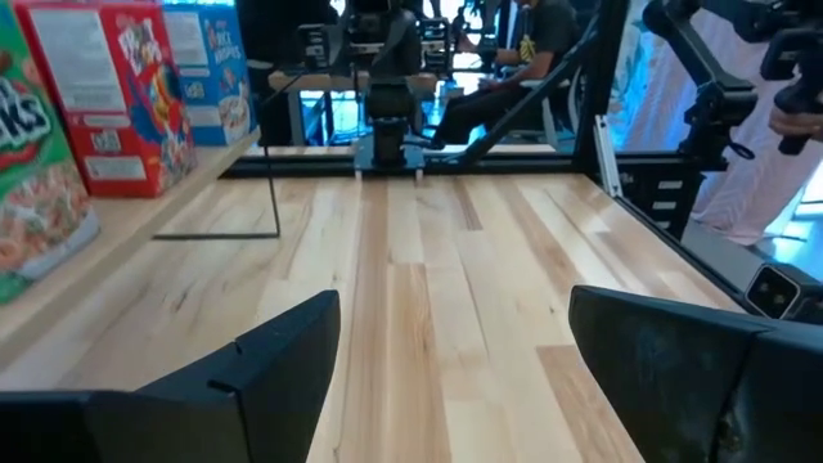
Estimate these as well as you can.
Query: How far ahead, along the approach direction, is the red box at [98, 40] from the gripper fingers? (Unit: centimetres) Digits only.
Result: 16.9
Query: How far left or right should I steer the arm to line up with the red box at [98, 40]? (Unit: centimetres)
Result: left: 19.7
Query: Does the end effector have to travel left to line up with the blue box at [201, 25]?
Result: Yes.
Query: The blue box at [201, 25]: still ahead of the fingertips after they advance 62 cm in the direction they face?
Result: No.
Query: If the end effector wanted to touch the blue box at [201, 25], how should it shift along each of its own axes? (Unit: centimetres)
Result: left: 19.4, then up: 10.4, then forward: 29.4
